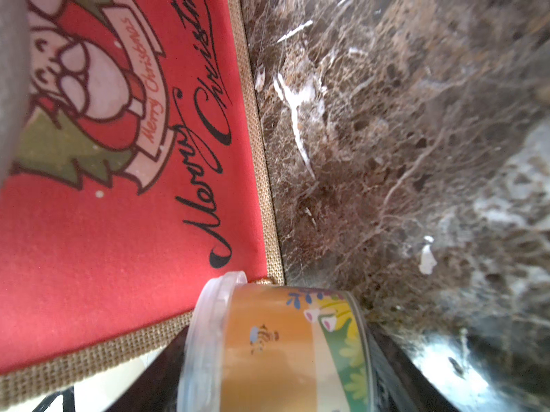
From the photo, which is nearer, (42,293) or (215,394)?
(215,394)

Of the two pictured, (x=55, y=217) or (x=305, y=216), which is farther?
(x=305, y=216)

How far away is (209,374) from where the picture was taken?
0.226 ft

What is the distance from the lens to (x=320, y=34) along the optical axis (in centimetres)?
12.0

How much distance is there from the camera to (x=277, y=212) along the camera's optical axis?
0.547 ft

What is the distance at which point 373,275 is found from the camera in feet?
0.367

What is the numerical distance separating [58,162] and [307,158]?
0.373 ft

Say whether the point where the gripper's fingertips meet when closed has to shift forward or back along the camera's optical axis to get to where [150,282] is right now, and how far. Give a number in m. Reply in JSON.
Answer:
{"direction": "forward", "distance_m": 0.020}

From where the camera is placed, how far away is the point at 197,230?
133mm

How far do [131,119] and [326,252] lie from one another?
0.390 ft

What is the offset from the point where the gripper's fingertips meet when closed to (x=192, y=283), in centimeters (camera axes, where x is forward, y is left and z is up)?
(3.7, 5.0, 0.9)

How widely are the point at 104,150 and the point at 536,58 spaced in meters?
0.154

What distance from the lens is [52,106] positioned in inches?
3.56

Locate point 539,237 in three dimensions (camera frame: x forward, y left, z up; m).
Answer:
(0.067, -0.080, -0.009)

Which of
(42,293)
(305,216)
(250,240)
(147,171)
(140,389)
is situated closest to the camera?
(140,389)

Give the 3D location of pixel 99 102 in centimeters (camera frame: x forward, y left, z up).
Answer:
(10.1, 7.6, 4.2)

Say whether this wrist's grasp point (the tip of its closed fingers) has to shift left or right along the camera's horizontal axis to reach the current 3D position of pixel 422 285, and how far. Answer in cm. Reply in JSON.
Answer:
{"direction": "right", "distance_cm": 5.8}

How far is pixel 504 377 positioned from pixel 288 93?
0.155 metres

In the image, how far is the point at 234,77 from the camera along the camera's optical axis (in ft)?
0.546

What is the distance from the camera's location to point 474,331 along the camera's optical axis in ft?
0.270

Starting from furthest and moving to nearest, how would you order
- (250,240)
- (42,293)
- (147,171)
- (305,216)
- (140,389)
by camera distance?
1. (250,240)
2. (305,216)
3. (147,171)
4. (42,293)
5. (140,389)

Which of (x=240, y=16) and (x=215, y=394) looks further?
(x=240, y=16)

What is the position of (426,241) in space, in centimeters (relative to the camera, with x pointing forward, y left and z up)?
(9.1, -6.1, -1.3)

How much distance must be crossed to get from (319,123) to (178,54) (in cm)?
9.0

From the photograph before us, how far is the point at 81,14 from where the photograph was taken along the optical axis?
4.00 inches

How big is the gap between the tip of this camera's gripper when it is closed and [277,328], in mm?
24

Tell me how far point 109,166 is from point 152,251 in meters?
0.041
